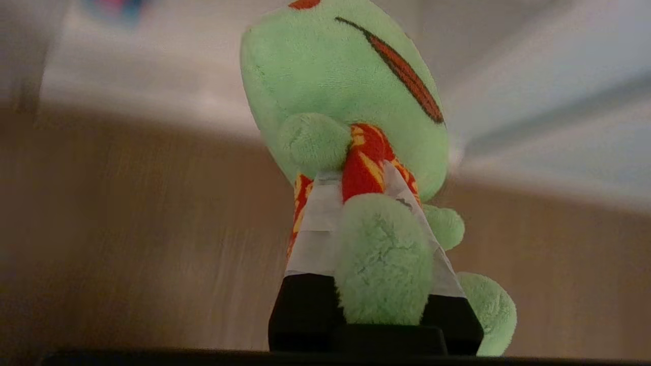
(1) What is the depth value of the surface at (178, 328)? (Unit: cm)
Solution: approximately 69.8 cm
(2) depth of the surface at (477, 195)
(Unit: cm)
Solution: approximately 88.4 cm
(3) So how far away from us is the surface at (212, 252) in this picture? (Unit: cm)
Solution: approximately 74.9 cm
